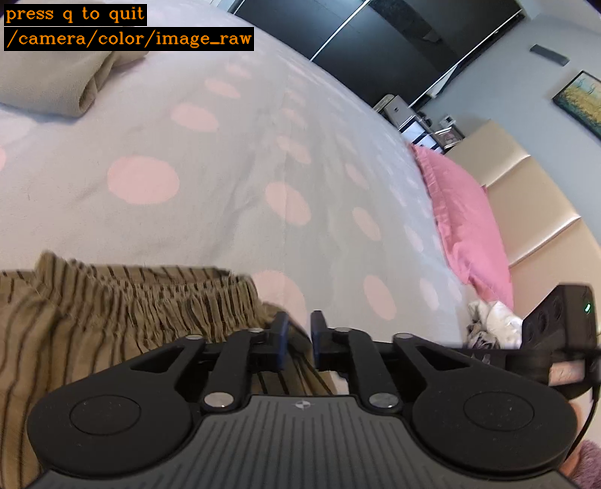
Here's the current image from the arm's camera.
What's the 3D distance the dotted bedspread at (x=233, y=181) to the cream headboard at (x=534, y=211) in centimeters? 127.5
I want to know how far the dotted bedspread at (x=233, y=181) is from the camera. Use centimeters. 33.0
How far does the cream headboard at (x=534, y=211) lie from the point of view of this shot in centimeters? 93.6
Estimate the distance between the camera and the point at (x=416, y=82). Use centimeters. 186.9
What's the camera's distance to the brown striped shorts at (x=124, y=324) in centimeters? 14.8
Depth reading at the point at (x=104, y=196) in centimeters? 20.2
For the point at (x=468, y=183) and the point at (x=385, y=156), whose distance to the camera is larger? point at (x=468, y=183)
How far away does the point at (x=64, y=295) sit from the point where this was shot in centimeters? 12.1
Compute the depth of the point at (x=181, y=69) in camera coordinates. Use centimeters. 39.6
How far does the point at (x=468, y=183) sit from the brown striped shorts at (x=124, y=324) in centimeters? 122.4
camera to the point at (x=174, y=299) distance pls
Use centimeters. 17.5
